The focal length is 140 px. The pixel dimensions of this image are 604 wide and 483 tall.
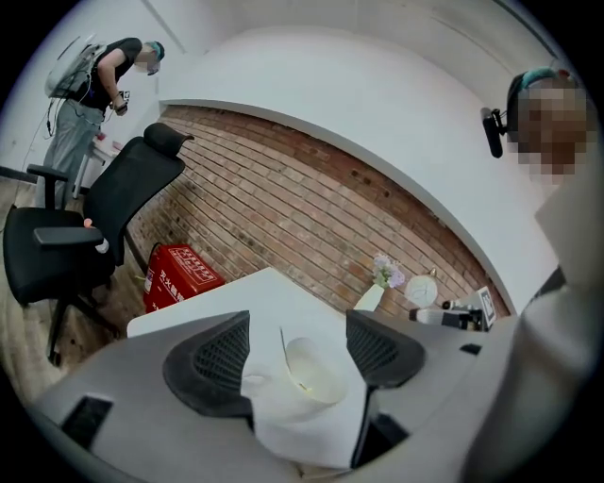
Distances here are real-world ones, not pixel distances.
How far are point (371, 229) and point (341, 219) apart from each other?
0.523ft

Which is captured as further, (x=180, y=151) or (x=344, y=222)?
(x=180, y=151)

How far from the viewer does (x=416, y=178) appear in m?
0.50

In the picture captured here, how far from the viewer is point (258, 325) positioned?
0.29 meters

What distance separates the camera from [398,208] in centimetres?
64.7

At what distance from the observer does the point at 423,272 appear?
24.41 inches

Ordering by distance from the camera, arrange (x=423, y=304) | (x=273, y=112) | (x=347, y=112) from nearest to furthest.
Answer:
(x=423, y=304) → (x=347, y=112) → (x=273, y=112)

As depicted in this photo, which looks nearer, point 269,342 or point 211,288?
point 269,342

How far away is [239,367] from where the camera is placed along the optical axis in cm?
7.1

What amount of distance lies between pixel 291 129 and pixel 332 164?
0.35 m

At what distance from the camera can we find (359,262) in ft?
2.17

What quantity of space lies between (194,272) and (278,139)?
86.2 cm

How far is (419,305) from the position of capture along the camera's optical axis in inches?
17.56

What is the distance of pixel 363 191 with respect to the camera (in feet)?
2.20

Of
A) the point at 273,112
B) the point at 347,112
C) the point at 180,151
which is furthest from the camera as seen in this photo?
the point at 180,151

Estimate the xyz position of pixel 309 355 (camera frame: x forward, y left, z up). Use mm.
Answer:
(284, -16, -270)

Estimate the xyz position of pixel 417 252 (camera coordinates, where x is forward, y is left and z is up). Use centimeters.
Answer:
(62.8, -60.5, -5.9)

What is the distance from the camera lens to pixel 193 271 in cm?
60.1

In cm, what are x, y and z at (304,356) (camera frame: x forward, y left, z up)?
(27.4, -0.5, -26.3)

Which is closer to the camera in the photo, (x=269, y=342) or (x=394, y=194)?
(x=269, y=342)

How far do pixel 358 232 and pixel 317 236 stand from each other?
0.20 meters

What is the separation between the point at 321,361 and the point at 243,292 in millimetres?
272

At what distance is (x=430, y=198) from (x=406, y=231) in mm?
203
